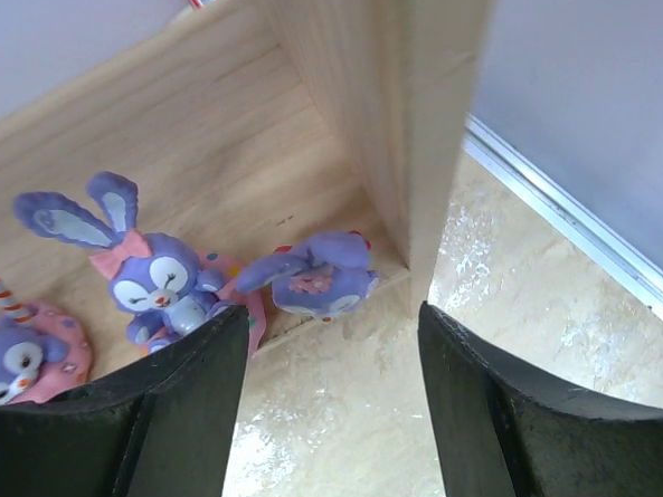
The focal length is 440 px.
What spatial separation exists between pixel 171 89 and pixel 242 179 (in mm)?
73

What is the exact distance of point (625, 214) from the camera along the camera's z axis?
0.407 metres

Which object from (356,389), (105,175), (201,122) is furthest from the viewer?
(356,389)

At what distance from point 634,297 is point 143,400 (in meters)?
0.423

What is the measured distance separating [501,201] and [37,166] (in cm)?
36.8

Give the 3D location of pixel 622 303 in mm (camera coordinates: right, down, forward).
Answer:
(252, 48, 374)

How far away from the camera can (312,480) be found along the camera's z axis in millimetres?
380

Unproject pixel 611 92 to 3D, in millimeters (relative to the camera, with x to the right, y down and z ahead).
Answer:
(211, -118, 329)

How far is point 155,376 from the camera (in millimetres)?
85

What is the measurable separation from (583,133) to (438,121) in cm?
36.6

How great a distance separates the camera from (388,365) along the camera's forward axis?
1.297 feet

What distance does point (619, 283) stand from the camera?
38.0 cm

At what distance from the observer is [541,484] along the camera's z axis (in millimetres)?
61

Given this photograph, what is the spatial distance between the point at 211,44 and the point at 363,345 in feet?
0.898

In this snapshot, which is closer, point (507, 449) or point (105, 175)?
point (507, 449)

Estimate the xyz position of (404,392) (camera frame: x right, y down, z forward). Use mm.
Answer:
(65, 128, 387)

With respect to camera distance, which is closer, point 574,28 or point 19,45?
point 574,28

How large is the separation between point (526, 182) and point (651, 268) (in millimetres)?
136

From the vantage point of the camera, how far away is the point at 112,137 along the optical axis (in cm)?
24.8

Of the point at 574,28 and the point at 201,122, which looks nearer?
the point at 201,122

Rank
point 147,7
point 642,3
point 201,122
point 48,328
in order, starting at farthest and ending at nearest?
1. point 147,7
2. point 642,3
3. point 201,122
4. point 48,328

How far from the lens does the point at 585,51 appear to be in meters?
0.323

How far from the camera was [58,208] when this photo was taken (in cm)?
15.3
